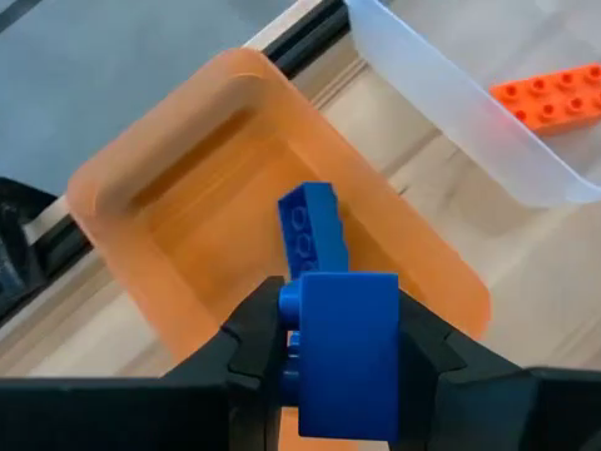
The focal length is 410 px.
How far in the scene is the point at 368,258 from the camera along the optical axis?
0.811 ft

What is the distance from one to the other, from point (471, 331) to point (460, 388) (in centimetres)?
13.5

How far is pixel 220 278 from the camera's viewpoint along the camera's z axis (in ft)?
0.831

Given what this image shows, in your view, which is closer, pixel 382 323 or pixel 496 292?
pixel 382 323

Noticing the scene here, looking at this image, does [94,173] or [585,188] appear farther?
[94,173]

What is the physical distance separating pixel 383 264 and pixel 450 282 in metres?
0.047

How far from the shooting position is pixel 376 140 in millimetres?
264

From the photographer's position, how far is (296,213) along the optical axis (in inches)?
9.05

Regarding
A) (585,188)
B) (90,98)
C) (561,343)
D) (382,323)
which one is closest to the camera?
(382,323)

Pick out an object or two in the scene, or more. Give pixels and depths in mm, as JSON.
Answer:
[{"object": "blue block", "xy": [326, 301], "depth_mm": 78}, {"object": "orange bin", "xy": [157, 164], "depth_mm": 248}]

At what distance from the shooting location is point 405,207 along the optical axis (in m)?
0.190

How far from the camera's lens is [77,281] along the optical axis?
26.1 cm

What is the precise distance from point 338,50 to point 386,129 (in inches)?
2.59

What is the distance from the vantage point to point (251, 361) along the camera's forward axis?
6.3 cm

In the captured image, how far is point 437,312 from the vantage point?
0.769ft

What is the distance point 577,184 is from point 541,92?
7.6 centimetres

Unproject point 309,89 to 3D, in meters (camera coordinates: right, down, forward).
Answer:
(0.006, -0.092, 0.275)

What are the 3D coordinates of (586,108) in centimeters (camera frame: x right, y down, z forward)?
(16.4, -6.7, 23.5)
